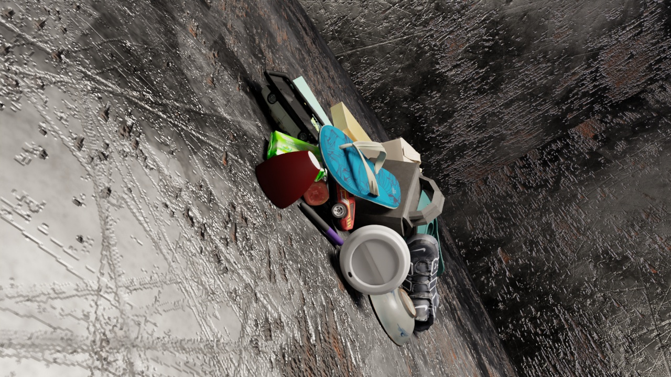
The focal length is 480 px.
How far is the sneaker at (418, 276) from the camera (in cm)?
112.1
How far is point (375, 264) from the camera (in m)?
0.914
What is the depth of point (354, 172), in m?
0.944
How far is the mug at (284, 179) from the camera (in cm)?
82.1
